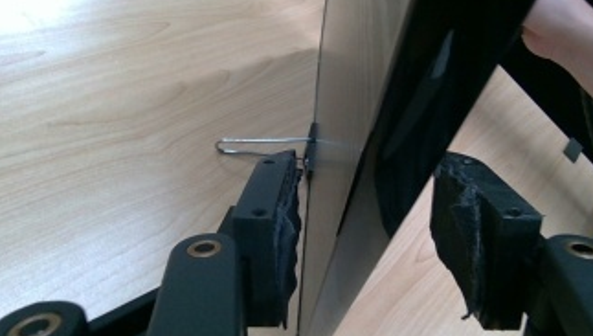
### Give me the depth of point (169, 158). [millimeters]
285mm

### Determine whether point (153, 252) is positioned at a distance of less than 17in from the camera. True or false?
true

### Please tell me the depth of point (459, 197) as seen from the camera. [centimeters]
8.6cm

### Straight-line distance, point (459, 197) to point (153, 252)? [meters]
0.209m

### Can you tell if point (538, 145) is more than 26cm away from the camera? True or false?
true

